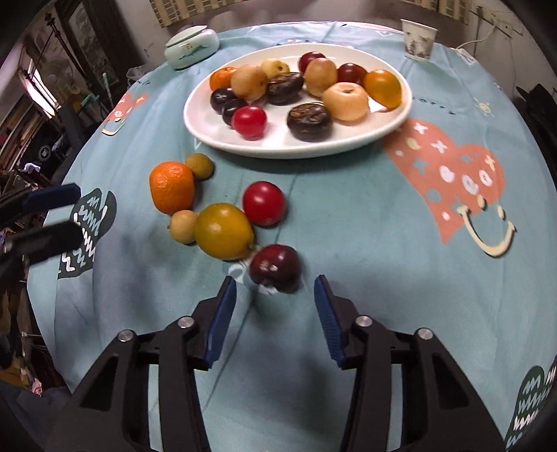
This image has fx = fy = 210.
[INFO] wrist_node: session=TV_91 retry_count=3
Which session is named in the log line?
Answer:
TV_91
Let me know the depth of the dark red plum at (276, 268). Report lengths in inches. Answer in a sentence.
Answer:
Along the camera's viewing axis, the dark red plum at (276, 268) is 5.0 in out.
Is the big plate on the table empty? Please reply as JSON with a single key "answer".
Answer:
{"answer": "no"}
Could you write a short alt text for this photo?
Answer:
Black gripper fingers reach toward a dark red round fruit on a light blue patterned tablecloth, with a plate of assorted fruit behind it.
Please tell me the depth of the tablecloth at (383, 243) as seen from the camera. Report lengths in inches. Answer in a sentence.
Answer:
The camera sees the tablecloth at (383, 243) at a depth of 5.4 in.
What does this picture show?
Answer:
A table covered with a light blue cloth holds a white plate of small fruit-like items and a few more lying loose, with black gripper fingers in the foreground and another dark gripper at the left edge.
